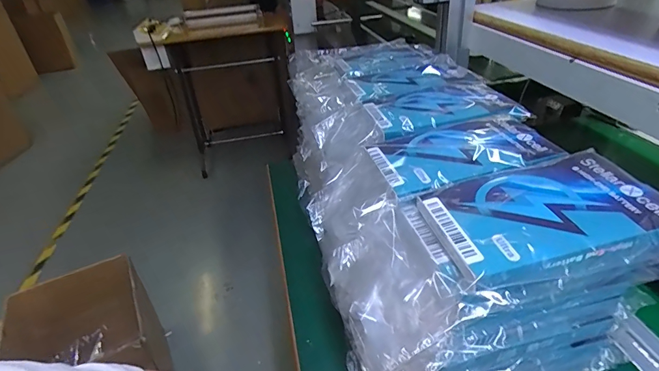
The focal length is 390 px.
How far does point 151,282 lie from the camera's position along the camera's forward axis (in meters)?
2.221

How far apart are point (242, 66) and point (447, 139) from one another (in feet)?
5.919

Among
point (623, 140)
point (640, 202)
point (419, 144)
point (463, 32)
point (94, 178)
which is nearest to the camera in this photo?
point (640, 202)

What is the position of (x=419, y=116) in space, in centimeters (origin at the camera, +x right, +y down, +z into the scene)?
(8.2, -6.3, 35.1)

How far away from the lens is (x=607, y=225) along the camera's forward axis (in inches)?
8.57

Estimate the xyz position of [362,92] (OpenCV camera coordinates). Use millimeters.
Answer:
(35, -101, 418)

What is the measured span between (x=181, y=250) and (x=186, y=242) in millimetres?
60

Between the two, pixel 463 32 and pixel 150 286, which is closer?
pixel 463 32

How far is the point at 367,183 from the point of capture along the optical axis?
30.1cm

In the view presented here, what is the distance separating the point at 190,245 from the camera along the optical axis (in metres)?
2.242

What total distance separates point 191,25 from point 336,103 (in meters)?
1.711

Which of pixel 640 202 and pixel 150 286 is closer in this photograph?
pixel 640 202

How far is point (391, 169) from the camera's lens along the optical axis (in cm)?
29.3

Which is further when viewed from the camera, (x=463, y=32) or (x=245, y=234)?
(x=245, y=234)

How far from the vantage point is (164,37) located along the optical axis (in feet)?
5.513

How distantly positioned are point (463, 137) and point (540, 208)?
0.333 ft

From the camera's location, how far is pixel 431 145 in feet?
1.048

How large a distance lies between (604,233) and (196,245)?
230.8cm

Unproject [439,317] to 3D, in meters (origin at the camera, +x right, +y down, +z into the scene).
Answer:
(0.067, 0.080, 0.234)

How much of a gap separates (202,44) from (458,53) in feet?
4.540

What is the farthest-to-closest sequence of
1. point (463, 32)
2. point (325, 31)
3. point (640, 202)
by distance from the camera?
point (325, 31) > point (463, 32) > point (640, 202)

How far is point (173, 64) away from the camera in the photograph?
5.701 ft

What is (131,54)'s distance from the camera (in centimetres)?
222.5
